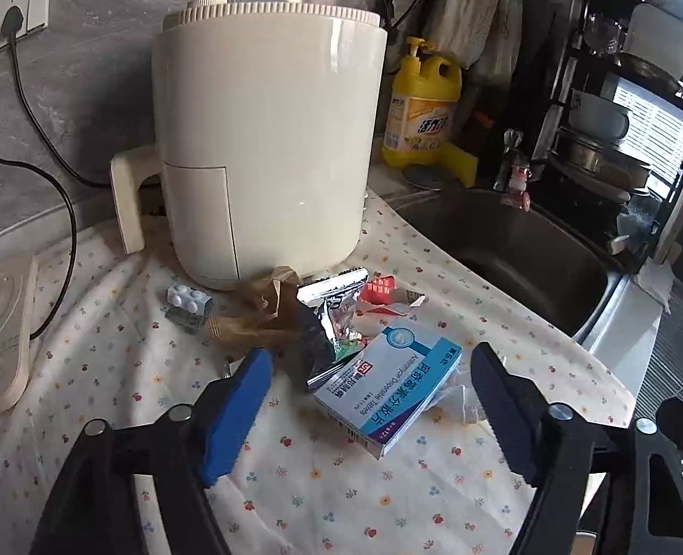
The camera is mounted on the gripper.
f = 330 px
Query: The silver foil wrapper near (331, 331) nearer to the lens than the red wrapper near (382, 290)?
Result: yes
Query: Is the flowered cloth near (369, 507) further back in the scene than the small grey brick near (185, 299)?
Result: no
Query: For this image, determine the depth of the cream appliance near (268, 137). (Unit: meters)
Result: around 0.216 m
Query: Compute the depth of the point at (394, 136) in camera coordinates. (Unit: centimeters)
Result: around 53.0 cm
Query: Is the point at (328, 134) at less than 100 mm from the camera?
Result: no
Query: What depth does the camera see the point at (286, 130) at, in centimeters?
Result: around 21.9 cm
